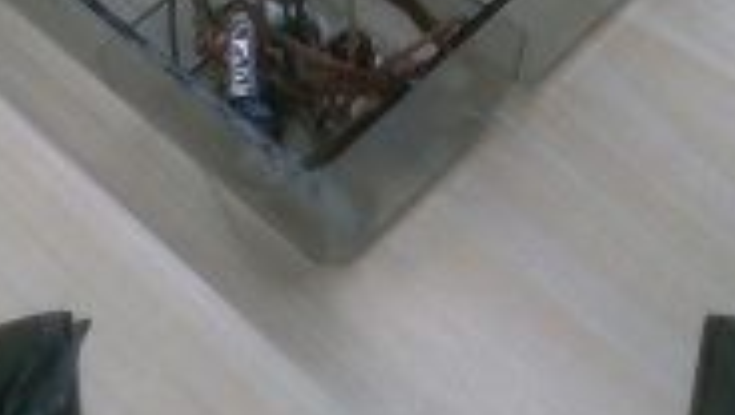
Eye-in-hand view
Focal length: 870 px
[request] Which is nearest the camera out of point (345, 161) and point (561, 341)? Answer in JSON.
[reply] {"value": "point (345, 161)"}
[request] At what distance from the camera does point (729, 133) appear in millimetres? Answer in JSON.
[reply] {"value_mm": 197}
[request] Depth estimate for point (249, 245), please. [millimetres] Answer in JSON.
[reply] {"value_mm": 183}
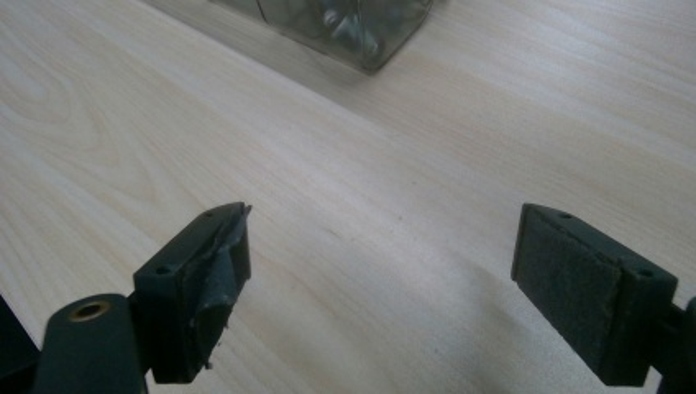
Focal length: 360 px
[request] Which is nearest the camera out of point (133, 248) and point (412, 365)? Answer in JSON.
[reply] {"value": "point (412, 365)"}
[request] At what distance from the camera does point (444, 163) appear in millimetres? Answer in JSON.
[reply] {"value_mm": 138}
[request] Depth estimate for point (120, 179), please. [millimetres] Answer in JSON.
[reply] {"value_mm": 153}
